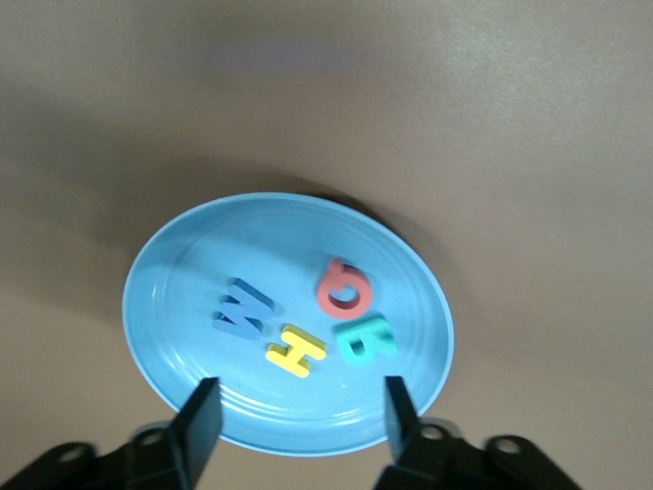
Operator: Which is closer to the camera if you compare the surface at [241, 329] and the surface at [332, 68]?
Robot: The surface at [332, 68].
Operator: which is nearer, the blue plate at [185, 296] or the surface at [232, 146]
Robot: The surface at [232, 146].
Operator: Of the two, the surface at [633, 82] and the surface at [630, 377], which one is farther back?
Robot: The surface at [630, 377].
Operator: Depth of the surface at [402, 274] from the viewer?
Robot: 8.9 inches.
Operator: How far does the surface at [470, 395] lie from the point of view of this shot?
Robot: 10.7 inches.
Operator: distance the blue plate at [185, 296] and the surface at [402, 274]
Robot: 5.3 inches.
